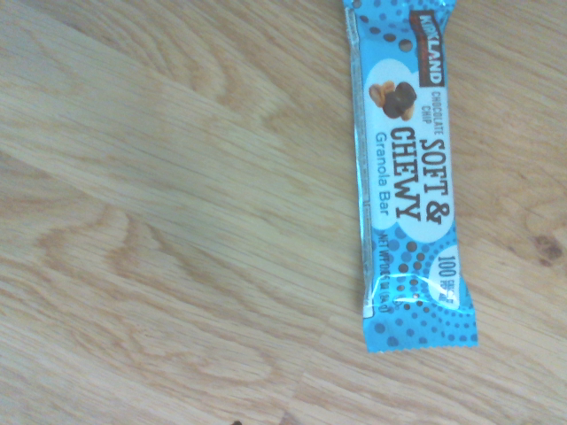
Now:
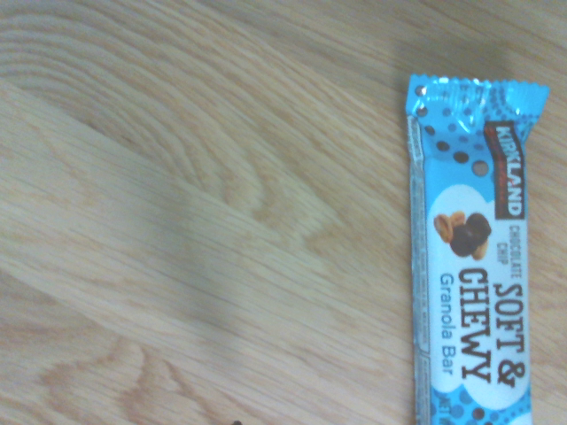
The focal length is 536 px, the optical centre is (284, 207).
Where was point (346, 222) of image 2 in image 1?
[298, 104]
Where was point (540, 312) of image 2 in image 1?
[465, 173]
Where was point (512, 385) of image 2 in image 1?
[439, 222]
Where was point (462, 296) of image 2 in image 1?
[394, 150]
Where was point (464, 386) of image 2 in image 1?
[398, 224]
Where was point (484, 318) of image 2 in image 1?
[413, 167]
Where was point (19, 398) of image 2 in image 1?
[19, 260]
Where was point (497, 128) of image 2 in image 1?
[420, 17]
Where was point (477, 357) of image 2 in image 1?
[408, 199]
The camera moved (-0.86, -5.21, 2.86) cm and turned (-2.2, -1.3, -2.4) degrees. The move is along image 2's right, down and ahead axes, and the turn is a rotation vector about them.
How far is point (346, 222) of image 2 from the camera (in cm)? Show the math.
Match in image 1: (298, 104)
Lens distortion: small
Corrected for the turn = (298, 104) rotated by (2.2, 1.3, 2.4) degrees = (315, 83)
Shift in y = 83 - 222 = -139 px
Pixels from centre = 83 - 207 = -124 px
Depth = (focal length * move down - pixels from centre * move ahead) / shift = (536 * (-5.21) - (-124) * 2.86) / (-139) = (-2792.56 - (-354.64)) / (-139) = -2437.92 / (-139) = 17.5 cm
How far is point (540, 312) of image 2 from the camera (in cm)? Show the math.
Match in image 1: (465, 173)
Lens distortion: small
Corrected for the turn = (465, 173) rotated by (2.2, 1.3, 2.4) degrees = (481, 160)
Shift in y = 160 - 312 = -152 px
Pixels from centre = 160 - 207 = -47 px
Depth = (focal length * move down - pixels from centre * move ahead) / shift = (536 * (-5.21) - (-47) * 2.86) / (-152) = (-2792.56 - (-134.42)) / (-152) = -2658.14 / (-152) = 17.5 cm
